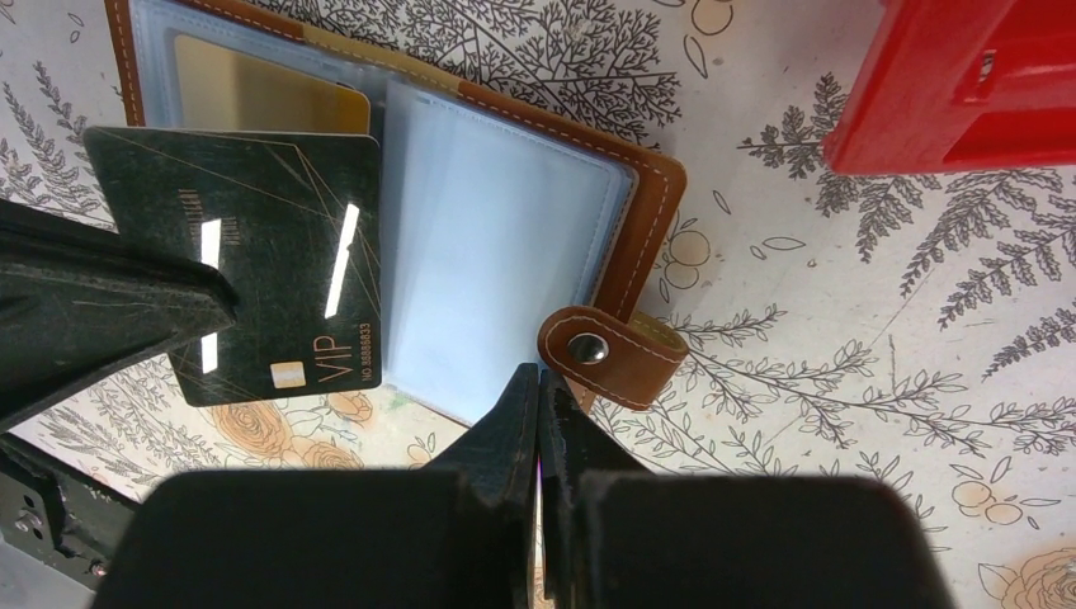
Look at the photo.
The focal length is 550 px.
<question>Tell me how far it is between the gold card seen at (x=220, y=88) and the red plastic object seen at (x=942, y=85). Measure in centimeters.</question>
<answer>15</answer>
